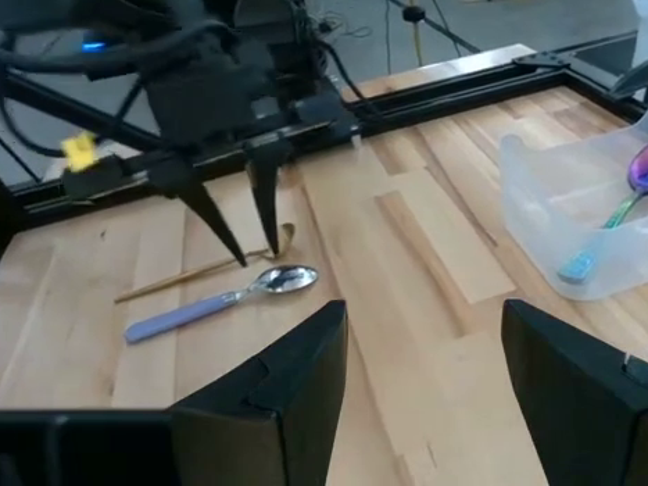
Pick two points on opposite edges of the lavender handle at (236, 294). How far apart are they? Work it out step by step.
Real size ~ 16.3 cm
Opposite edges: (125, 331), (313, 269)
Size in the image = sqrt((313 - 125)**2 + (331 - 269)**2) = 198 px
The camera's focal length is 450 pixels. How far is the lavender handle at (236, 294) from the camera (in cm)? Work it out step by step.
Depth = focal length * real size / size in the image = 450 * 16.3 / 198 = 37.0 cm
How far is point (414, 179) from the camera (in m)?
0.497
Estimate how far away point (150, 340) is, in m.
0.366
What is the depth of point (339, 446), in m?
0.282
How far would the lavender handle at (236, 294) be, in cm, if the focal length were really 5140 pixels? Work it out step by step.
Depth = focal length * real size / size in the image = 5140 * 16.3 / 198 = 423.1 cm
